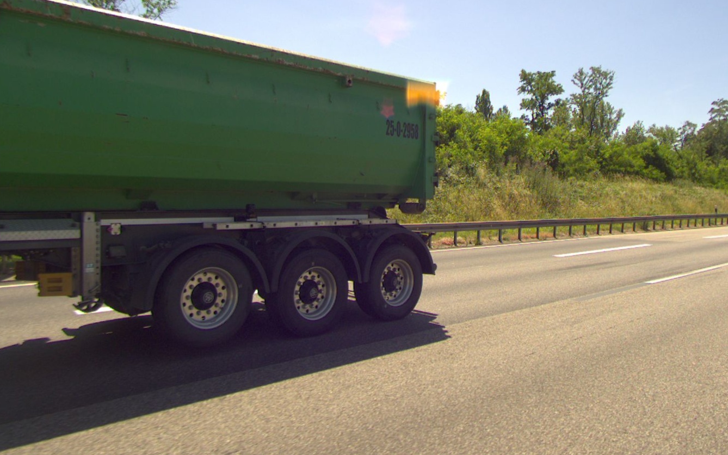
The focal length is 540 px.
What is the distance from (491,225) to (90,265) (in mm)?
16123

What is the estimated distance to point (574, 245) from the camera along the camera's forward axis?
17784 mm

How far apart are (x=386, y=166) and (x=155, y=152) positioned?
295 centimetres

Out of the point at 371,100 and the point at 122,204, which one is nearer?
the point at 122,204

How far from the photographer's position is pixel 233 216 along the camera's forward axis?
6204 millimetres

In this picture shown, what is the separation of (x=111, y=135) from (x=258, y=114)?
1465 mm

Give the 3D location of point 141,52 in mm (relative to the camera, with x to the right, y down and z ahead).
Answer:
(-2060, -1564, 5028)

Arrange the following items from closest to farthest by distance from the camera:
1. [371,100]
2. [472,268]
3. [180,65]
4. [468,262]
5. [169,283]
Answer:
1. [180,65]
2. [169,283]
3. [371,100]
4. [472,268]
5. [468,262]

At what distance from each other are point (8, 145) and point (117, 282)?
1558 mm

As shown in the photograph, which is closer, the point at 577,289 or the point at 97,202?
the point at 97,202

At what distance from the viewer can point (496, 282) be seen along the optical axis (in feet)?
32.9

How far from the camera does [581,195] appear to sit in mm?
31620

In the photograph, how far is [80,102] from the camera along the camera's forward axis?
4.68m

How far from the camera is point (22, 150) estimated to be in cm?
456

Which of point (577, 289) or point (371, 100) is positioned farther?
point (577, 289)

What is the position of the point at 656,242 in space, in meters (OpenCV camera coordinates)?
(10.29, 0.51, 18.61)

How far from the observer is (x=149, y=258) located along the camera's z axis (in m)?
5.44

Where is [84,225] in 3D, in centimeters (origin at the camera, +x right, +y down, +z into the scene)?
(-243, -2, 482)

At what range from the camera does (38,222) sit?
496cm

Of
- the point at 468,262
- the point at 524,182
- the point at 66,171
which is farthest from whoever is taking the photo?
the point at 524,182

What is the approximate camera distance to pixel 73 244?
476 centimetres

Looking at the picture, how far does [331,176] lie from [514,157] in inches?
971

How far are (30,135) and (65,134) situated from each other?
0.82ft
